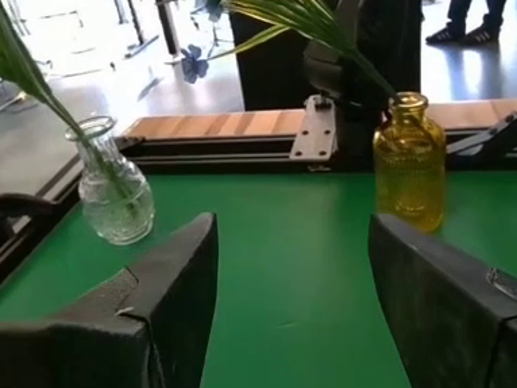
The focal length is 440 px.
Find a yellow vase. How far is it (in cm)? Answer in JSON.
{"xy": [408, 135], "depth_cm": 37.3}
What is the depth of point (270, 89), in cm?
175.8
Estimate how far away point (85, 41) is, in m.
4.778
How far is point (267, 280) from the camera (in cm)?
39.8
